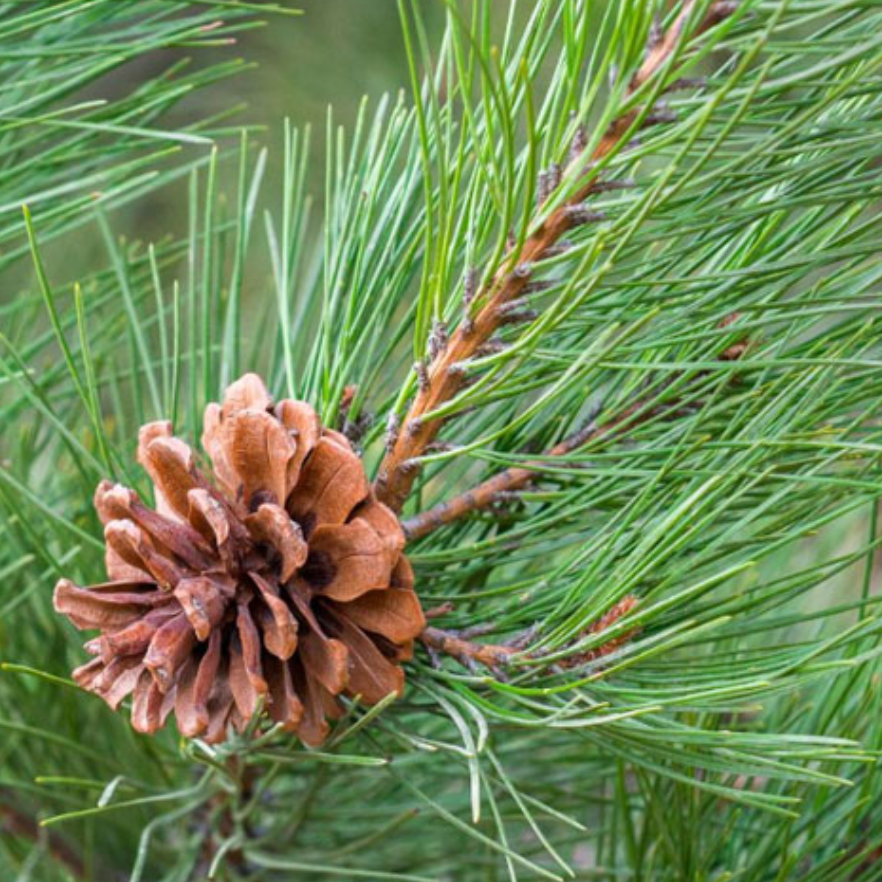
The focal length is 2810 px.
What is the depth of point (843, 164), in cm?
38.9
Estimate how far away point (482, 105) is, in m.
0.377
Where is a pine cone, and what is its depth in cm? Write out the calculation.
Pixel: (245, 579)
Edge pixels: (135, 725), (355, 454)
Apparent size = sqrt((355 - 135)^2 + (725 - 454)^2) = 349 px
Real size: about 4.7 cm
Depth = focal length * real size / apparent size = 2810 * 4.7 / 349 = 37.8 cm
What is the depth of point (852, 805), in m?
0.414
